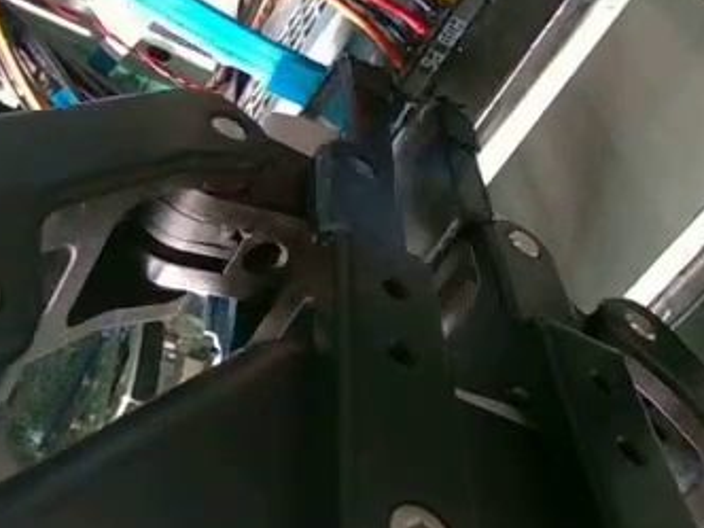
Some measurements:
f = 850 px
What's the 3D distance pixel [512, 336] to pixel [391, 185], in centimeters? 2.7 cm.
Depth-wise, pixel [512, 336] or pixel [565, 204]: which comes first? Pixel [512, 336].
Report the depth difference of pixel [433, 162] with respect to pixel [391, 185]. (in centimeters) 2.1 cm.
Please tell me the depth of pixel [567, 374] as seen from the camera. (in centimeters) 9.3 cm.
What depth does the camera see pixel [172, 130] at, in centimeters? 10.2 cm.
